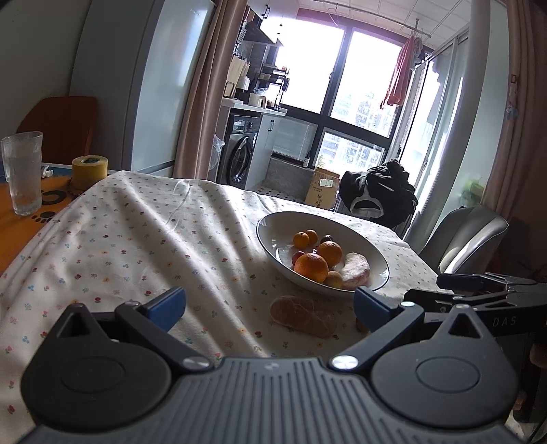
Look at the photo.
Estimate the camera's range to the spot at [332, 289].
a. 10.7 cm b. 17.0 cm c. 27.1 cm d. 43.3 cm
c. 27.1 cm
Estimate the camera's range to the spot at [314, 171].
a. 272.9 cm b. 456.0 cm
a. 272.9 cm
Estimate the camera's range to the spot at [160, 351].
a. 26.7 cm b. 13.0 cm c. 6.4 cm
c. 6.4 cm
Estimate the camera's range to the spot at [390, 285].
a. 38.0 cm b. 22.7 cm
a. 38.0 cm
Estimate the camera's range to the spot at [390, 116].
a. 715.1 cm b. 413.4 cm c. 239.0 cm d. 138.2 cm
c. 239.0 cm
